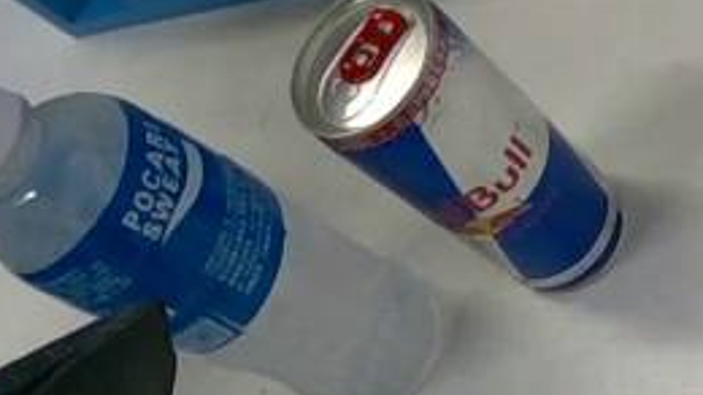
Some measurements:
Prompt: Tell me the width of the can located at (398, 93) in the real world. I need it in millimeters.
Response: Approx. 49 millimeters

